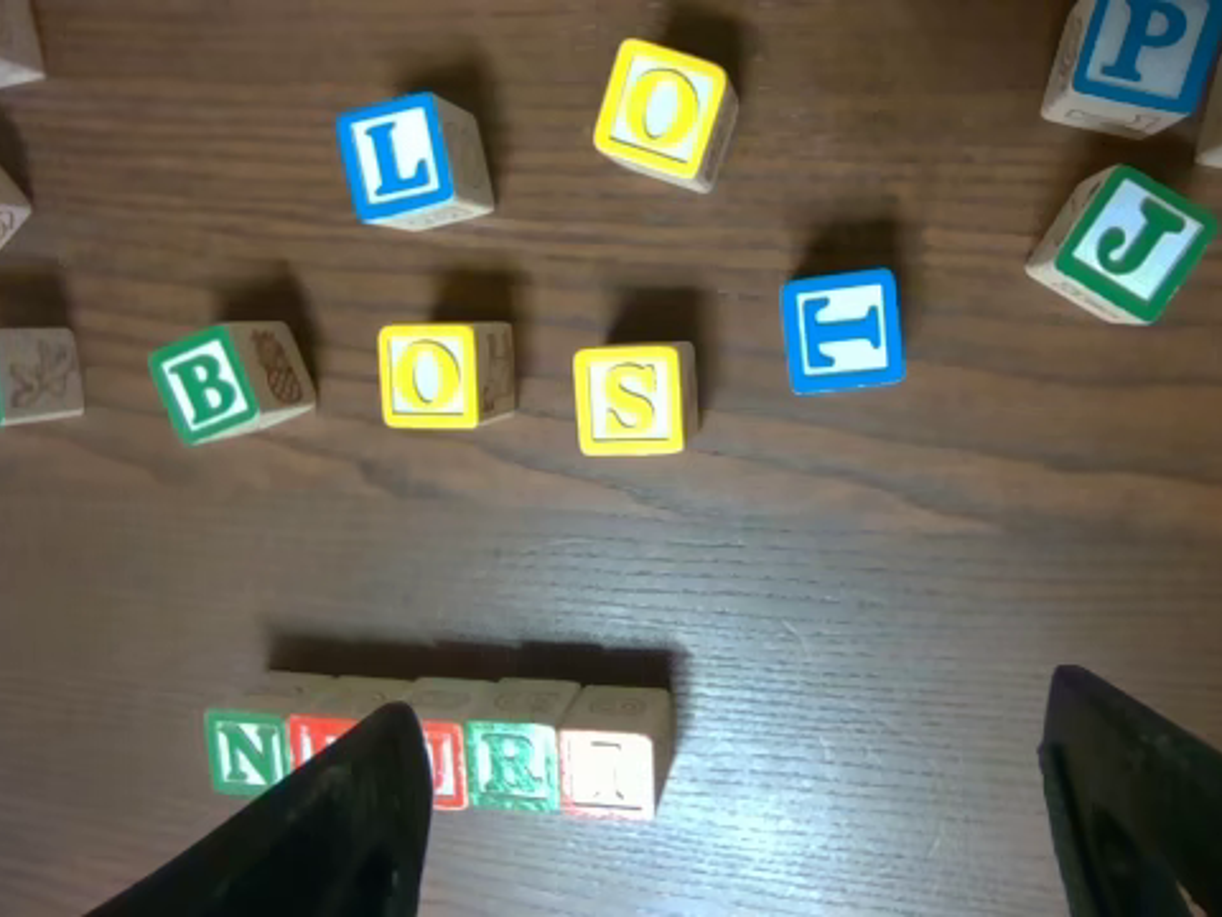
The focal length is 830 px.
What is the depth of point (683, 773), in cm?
28.2
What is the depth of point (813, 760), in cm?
27.4
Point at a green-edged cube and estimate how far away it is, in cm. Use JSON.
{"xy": [510, 734], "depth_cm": 25.5}
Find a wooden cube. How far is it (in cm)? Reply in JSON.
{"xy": [619, 722], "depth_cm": 25.6}
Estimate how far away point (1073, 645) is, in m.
0.255
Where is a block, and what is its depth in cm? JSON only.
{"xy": [663, 131], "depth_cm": 21.7}
